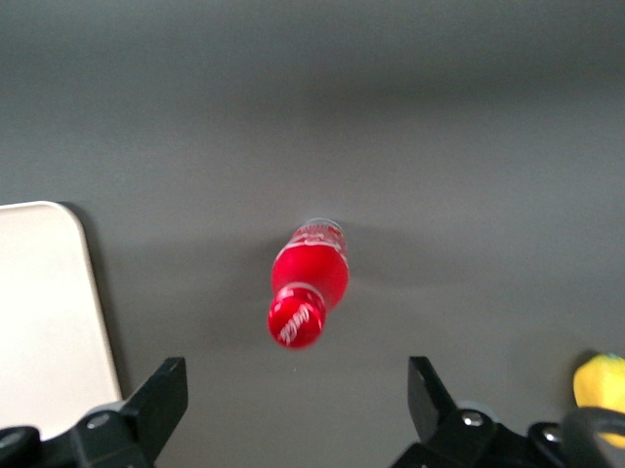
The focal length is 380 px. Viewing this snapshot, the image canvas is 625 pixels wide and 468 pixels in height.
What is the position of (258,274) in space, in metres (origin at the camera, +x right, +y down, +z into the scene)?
(-0.055, 0.037, 0.353)

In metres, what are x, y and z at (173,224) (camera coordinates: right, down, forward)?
(-0.133, -0.009, 0.349)

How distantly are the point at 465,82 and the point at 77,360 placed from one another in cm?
44.8

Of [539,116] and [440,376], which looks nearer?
[539,116]

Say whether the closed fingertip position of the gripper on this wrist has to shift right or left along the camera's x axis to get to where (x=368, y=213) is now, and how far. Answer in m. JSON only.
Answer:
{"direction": "right", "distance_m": 0.056}

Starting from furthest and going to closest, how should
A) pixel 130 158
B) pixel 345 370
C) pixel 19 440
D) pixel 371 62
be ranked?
pixel 345 370, pixel 130 158, pixel 371 62, pixel 19 440

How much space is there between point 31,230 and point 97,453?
35.2cm

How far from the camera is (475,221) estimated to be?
33.8 centimetres

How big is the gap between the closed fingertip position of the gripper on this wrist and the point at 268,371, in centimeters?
23.1

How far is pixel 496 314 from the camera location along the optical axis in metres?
0.35

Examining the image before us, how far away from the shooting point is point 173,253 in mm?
353

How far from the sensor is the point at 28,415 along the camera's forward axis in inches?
15.04

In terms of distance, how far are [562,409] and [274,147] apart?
0.37m

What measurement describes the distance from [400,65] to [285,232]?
0.18m

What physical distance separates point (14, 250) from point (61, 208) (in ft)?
0.21

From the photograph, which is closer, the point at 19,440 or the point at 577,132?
the point at 19,440

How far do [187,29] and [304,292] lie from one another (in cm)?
26.9

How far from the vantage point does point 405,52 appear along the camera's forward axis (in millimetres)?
318

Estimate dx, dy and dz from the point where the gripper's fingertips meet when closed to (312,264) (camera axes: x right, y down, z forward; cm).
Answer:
(0.7, -3.6, 5.9)

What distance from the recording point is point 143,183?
1.129ft

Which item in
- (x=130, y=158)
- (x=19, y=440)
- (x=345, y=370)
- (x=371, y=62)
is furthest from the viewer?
(x=345, y=370)

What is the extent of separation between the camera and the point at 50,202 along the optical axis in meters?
0.35

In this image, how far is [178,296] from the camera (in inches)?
14.15

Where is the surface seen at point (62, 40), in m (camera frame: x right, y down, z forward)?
(-0.224, -0.171, 0.328)

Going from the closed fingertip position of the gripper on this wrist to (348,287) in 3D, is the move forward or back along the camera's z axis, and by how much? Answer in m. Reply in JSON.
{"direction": "forward", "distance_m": 0.196}

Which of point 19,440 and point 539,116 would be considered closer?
point 19,440

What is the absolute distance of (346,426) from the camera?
0.37 m
